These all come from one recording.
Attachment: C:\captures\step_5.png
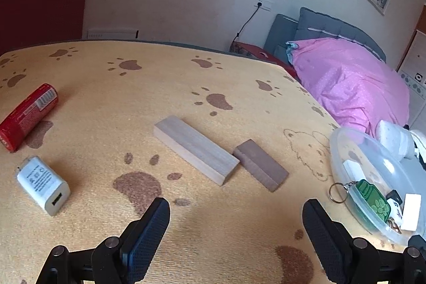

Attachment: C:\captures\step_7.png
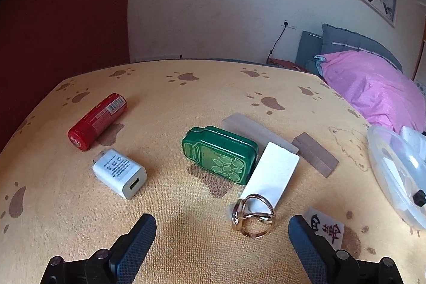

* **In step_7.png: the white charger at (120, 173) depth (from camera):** 5.4 inches
